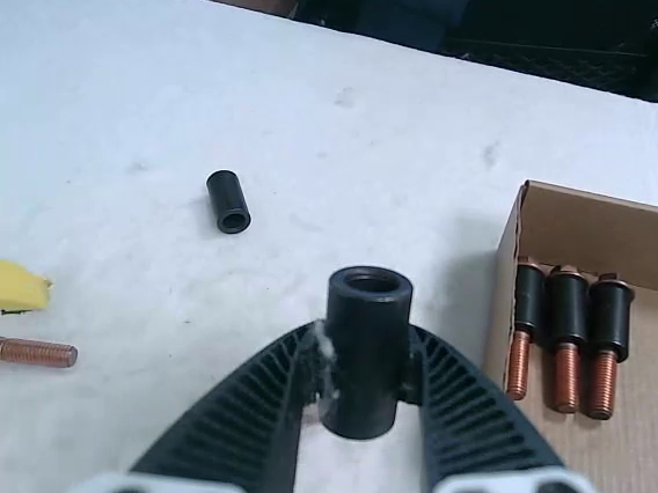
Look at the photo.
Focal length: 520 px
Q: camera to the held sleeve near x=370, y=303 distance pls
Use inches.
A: Somewhere near 4.7 in.
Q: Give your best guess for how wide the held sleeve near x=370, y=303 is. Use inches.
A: roughly 0.9 in
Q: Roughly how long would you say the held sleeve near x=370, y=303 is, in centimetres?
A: 4.4 cm end to end.
